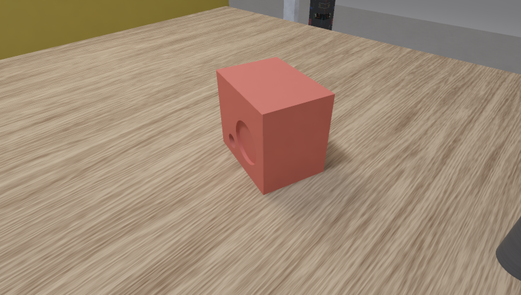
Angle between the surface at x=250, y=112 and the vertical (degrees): 0°
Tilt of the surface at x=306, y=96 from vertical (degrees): 90°
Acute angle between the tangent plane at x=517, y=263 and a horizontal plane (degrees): 89°
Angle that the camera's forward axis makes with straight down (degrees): 53°
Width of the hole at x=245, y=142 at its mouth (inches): 2 in
